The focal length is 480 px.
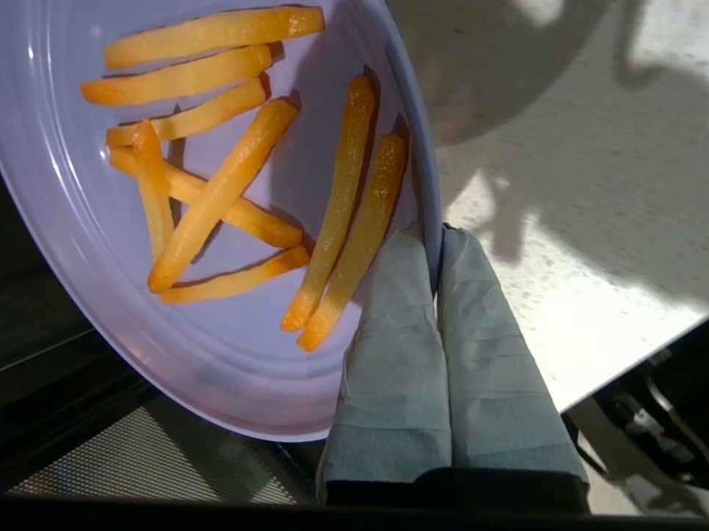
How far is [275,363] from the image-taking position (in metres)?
0.19

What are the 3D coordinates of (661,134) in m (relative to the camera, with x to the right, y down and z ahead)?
(0.133, -0.057, 0.196)

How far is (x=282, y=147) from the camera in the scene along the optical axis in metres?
0.16

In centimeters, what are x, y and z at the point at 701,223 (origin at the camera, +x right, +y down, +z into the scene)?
(15.4, -1.9, 19.9)

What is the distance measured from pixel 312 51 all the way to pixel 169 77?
54 millimetres

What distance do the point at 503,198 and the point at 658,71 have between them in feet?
0.28

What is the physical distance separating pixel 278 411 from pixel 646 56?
0.21 m

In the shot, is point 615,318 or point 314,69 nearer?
point 314,69

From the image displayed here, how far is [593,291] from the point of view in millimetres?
236

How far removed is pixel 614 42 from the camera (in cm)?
19.3

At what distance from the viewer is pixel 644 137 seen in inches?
7.86

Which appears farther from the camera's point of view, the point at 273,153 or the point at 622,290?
the point at 622,290

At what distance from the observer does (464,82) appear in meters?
0.23

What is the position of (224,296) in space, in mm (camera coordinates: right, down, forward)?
(-52, 13, 194)

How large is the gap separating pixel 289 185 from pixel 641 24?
15.9cm

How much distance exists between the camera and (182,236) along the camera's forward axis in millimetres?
175

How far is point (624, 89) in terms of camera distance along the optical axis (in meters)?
0.20

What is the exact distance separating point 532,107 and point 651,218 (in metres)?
0.08

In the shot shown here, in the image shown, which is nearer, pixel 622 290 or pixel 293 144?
pixel 293 144

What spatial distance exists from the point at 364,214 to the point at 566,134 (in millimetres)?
132

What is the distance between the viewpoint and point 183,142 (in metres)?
0.18
